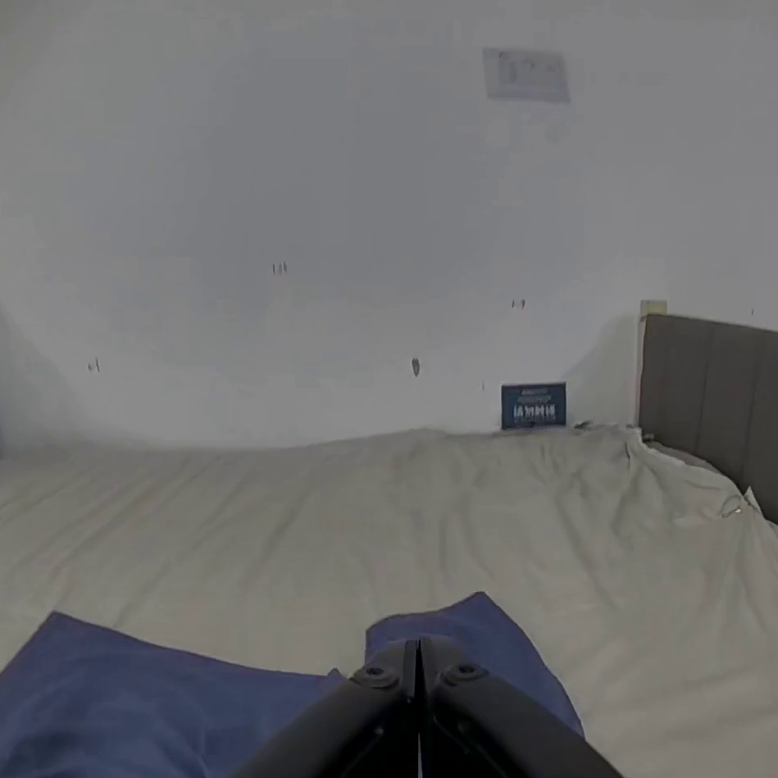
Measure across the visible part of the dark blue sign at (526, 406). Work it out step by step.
Real size ≈ 17.5 cm
Edges: (502, 407), (565, 405)
Size in the image = √((565 − 502)² + (407 − 405)²) = 63 px
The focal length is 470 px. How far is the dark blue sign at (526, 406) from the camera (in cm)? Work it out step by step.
Distance = focal length × real size / size in the image = 470 × 17.5 / 63 = 130.6 cm
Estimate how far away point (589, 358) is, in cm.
118.8
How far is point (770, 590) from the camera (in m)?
0.456
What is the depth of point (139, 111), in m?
0.947
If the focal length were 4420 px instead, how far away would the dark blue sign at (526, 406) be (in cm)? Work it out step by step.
Distance = focal length × real size / size in the image = 4420 × 17.5 / 63 = 1227.8 cm
